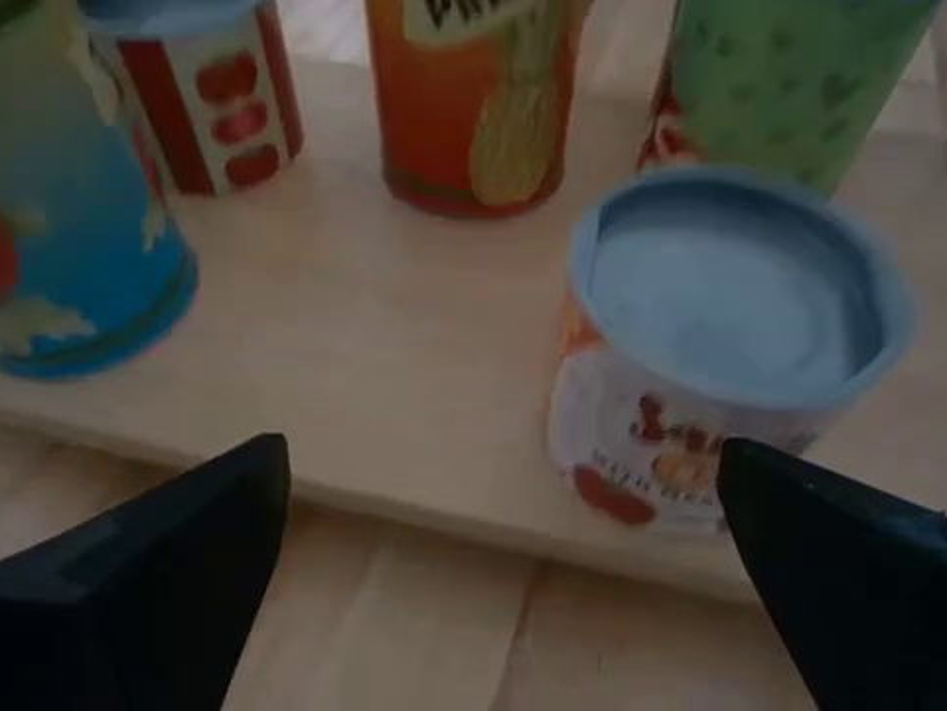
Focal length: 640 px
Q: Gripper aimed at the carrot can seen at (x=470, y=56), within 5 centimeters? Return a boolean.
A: False
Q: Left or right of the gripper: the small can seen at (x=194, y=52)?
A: left
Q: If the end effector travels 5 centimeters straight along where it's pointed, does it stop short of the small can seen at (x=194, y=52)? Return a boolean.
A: True
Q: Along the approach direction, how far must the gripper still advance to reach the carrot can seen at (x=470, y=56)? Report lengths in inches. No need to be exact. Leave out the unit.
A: 4
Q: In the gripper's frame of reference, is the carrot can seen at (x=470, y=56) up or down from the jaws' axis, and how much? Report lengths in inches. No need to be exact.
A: up by 3
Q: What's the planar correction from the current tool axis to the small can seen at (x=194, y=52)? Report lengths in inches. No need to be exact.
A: left by 4, then up by 3
